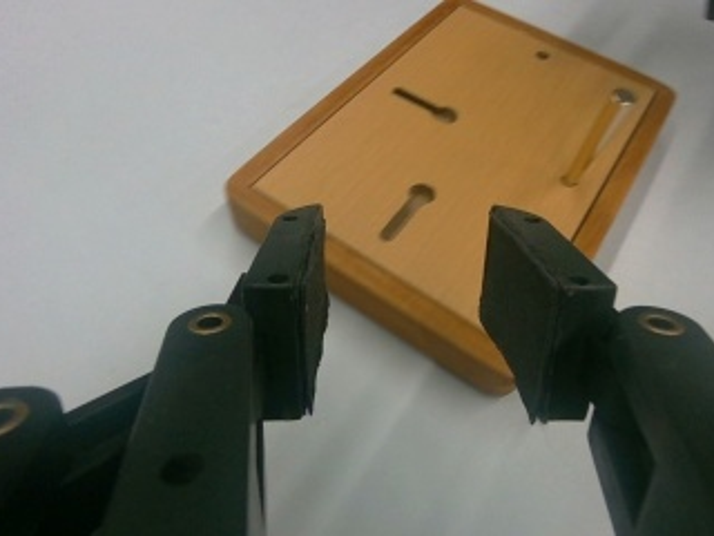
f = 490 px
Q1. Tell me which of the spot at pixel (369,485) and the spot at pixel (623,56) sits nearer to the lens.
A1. The spot at pixel (369,485).

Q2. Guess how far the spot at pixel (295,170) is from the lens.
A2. 180 mm.

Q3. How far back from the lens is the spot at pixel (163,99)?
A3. 227 mm.

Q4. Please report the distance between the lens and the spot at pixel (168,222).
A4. 190 mm.

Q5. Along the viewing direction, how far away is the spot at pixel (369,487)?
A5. 143 mm.

